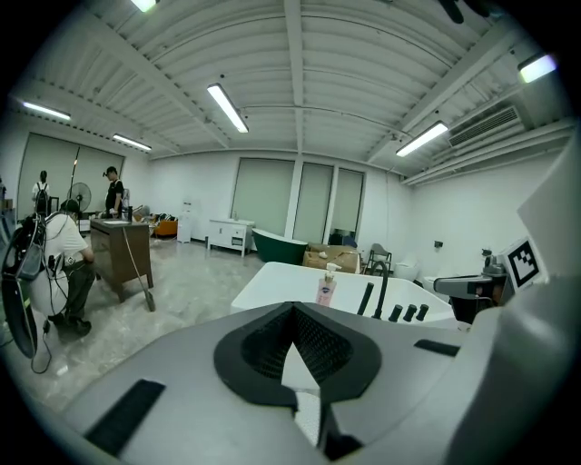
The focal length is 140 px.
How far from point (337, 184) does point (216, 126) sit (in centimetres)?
328.8

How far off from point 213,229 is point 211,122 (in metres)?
2.485

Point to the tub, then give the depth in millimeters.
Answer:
[273,284], 830 millimeters

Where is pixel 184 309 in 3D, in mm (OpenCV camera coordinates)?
(-1048, 746, 1059)

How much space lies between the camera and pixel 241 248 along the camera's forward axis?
10.170ft

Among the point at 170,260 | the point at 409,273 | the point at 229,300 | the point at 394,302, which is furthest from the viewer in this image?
the point at 409,273

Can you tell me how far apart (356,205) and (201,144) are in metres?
4.872

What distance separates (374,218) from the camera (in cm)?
327.9

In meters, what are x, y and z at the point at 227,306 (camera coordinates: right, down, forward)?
(-0.668, 0.767, 1.279)

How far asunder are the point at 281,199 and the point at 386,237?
2.998 metres

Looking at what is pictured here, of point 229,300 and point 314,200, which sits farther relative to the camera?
point 314,200

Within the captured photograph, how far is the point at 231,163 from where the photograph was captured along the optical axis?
3.481m

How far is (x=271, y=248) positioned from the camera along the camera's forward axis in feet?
9.216

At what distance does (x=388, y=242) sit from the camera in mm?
3273

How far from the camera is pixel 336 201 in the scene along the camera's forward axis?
3.441 m

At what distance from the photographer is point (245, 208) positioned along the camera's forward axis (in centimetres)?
362.1

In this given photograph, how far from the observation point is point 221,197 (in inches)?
139.97
